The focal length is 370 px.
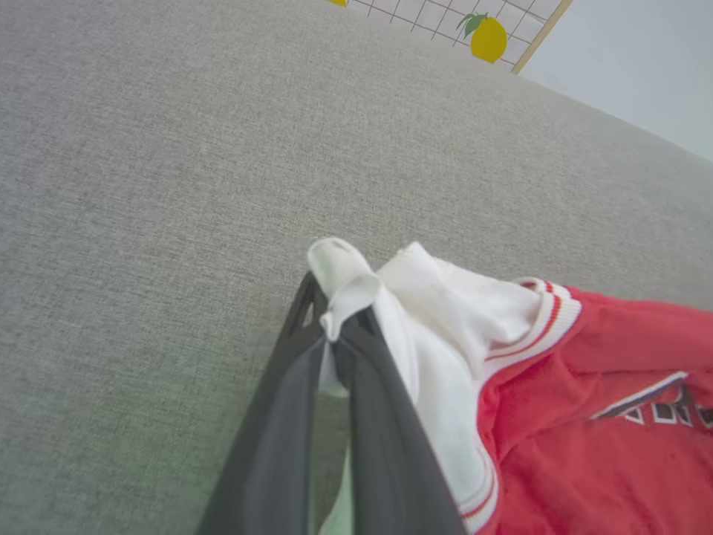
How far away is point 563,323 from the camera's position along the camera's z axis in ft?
0.426

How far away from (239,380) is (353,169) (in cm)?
12.4

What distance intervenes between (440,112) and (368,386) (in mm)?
233

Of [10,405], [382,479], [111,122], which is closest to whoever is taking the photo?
[382,479]

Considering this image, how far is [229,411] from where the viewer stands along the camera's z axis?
0.411 feet

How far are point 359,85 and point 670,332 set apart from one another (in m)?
0.210

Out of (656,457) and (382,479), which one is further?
(656,457)

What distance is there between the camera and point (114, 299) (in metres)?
0.127

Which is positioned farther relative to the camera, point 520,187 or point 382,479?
point 520,187

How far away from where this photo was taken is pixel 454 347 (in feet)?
0.374

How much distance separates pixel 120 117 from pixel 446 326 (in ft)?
0.582

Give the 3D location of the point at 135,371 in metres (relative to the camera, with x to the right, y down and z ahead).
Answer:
(-0.078, 0.037, 0.120)

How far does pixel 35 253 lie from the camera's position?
123 millimetres

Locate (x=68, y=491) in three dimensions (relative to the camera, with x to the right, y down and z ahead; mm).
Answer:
(-88, 70, 101)

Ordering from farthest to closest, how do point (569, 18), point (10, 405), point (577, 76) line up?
point (577, 76)
point (569, 18)
point (10, 405)

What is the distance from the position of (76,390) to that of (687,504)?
259mm

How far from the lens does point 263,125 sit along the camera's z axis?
190mm

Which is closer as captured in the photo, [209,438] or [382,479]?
[382,479]

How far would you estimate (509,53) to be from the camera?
2.639 feet

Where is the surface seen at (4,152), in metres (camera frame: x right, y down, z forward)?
(-0.153, -0.050, 0.135)

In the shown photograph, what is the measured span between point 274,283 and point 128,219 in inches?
2.66

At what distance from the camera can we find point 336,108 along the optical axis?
0.218 meters

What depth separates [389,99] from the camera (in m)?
0.243
